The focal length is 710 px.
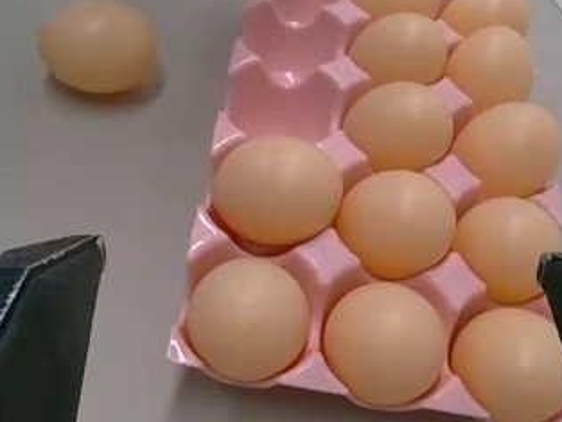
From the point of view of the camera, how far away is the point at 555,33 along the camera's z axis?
0.408 meters

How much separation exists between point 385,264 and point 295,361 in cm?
4.8

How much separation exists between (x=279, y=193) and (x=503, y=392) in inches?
3.82

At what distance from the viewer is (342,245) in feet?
0.812

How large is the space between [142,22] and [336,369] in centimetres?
16.7

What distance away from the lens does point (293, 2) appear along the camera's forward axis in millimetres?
358

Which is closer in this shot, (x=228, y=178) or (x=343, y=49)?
(x=228, y=178)

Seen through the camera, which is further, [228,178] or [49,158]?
[49,158]

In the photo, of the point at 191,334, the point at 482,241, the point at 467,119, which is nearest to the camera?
the point at 191,334

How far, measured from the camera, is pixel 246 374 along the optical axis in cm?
21.8

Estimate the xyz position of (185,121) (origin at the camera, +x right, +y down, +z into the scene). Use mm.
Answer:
(-42, -39, 313)

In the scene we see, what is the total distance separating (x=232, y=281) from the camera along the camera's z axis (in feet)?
0.735

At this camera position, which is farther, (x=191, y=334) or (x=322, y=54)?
(x=322, y=54)

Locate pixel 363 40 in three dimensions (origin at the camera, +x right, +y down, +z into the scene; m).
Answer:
(0.036, -0.075, 0.316)

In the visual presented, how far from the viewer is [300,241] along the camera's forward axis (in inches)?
9.78

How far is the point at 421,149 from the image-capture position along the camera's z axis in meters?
0.275

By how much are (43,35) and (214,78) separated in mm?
79

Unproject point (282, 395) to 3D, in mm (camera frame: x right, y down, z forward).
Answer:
(1, 63, 244)

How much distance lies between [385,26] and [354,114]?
52 mm

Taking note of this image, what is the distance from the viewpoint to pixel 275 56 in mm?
334

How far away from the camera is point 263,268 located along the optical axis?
0.230m

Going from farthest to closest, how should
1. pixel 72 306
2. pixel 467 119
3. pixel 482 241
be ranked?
pixel 467 119, pixel 482 241, pixel 72 306

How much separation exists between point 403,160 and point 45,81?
0.156 meters
